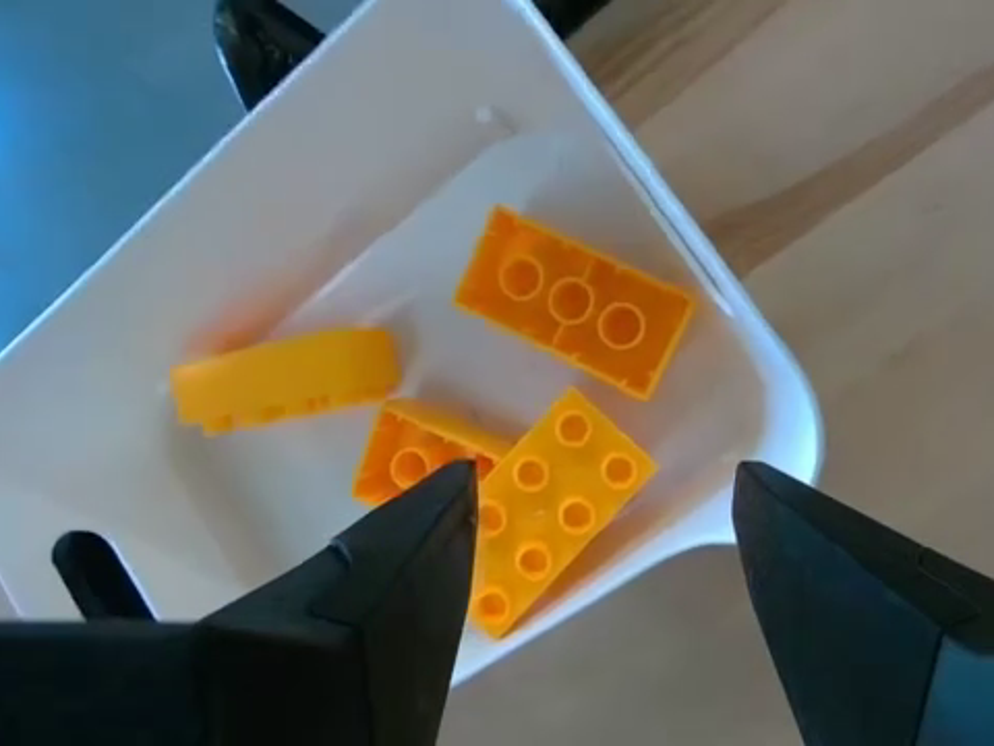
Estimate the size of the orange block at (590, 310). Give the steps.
Actual size ≈ 6.3 cm
Edges: (476, 257), (674, 350)
Size in pixels = √((674 − 476)² + (350 − 257)²) = 219 px
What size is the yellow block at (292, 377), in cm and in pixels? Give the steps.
Actual size ≈ 7.0 cm
Edges: (176, 403), (393, 356)
Size in pixels = √((393 − 176)² + (403 − 356)²) = 222 px
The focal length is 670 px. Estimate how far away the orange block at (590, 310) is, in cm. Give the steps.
Distance = focal length × actual size ÷ size in pixels = 670 × 6.3 ÷ 219 = 19.3 cm
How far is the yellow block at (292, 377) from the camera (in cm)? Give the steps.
Distance = focal length × actual size ÷ size in pixels = 670 × 7.0 ÷ 222 = 21.1 cm
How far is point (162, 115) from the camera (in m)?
1.250
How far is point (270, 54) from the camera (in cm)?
20.7
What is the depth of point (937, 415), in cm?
19.1
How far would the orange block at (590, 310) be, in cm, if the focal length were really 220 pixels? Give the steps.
Distance = focal length × actual size ÷ size in pixels = 220 × 6.3 ÷ 219 = 6.3 cm
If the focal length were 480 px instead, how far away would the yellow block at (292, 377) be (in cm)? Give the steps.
Distance = focal length × actual size ÷ size in pixels = 480 × 7.0 ÷ 222 = 15.1 cm
